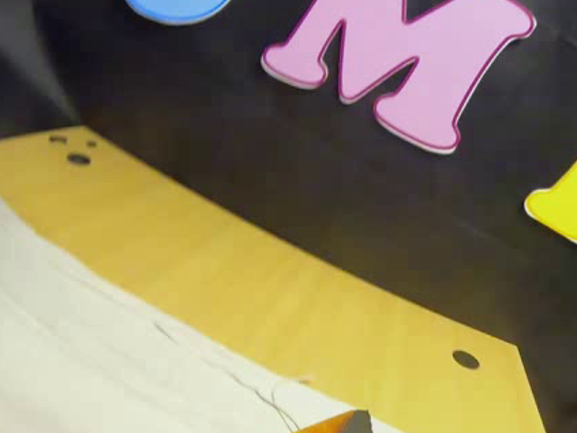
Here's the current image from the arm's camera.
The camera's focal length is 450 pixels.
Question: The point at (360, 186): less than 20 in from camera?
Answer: Nope

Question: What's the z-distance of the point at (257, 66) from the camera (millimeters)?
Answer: Approx. 773 mm

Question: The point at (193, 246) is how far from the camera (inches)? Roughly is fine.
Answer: Approx. 31 in

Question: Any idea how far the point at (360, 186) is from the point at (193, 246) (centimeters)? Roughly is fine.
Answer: Approx. 33 cm

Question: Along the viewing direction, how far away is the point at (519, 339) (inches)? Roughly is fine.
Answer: Approx. 32 in

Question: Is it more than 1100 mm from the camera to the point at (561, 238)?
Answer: Nope

